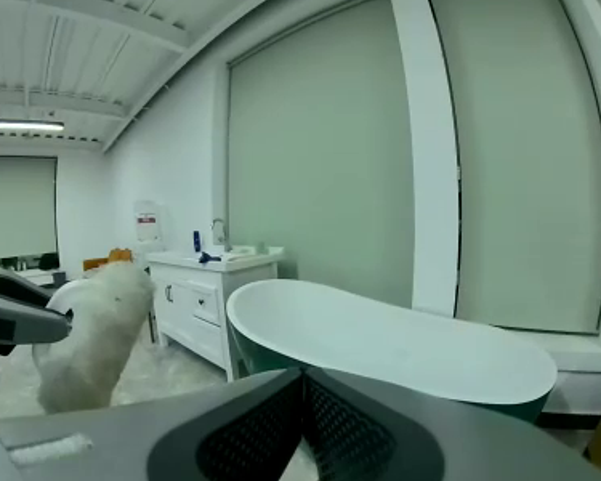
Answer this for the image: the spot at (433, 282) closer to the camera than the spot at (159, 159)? yes
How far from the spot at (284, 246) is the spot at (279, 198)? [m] 0.34 m
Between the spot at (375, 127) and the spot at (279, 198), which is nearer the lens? the spot at (375, 127)
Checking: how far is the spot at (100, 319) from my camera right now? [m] 0.16 m
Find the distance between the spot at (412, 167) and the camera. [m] 1.17 m
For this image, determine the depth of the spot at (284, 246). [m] 1.69 m
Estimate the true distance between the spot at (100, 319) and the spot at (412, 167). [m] 1.33 m
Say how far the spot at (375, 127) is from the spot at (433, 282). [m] 0.88 m
